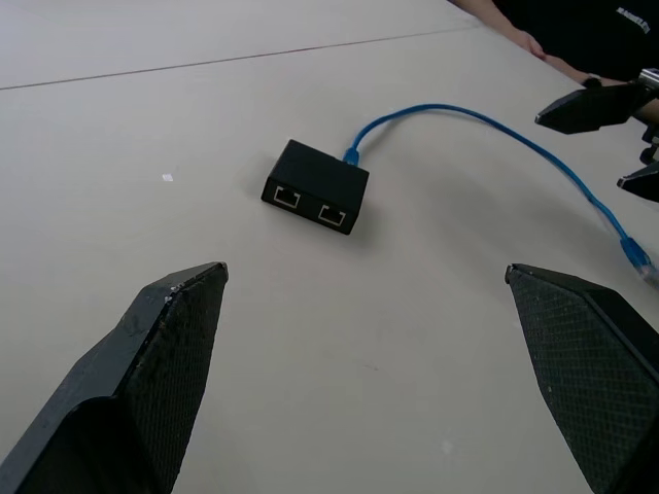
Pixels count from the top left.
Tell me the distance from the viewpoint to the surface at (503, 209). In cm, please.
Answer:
32.3 cm.
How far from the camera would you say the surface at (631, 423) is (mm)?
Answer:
60 mm.
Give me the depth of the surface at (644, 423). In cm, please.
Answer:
6.1 cm.
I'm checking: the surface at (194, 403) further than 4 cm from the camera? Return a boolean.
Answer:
True
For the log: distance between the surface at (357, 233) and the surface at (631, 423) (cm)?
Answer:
20.0 cm.
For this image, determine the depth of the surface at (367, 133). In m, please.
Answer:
0.326 m.
